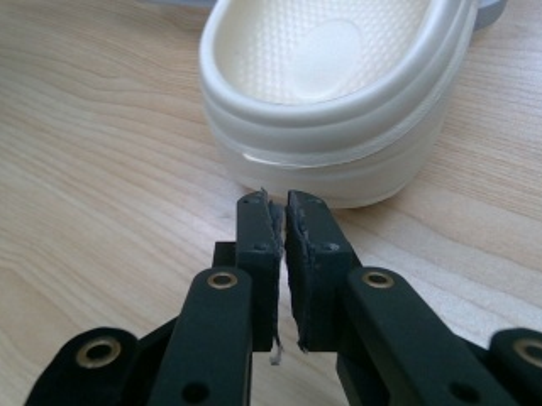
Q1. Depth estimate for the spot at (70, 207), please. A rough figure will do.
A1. 179mm

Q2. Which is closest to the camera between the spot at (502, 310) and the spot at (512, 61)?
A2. the spot at (502, 310)

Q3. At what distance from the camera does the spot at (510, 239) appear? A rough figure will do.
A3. 136mm

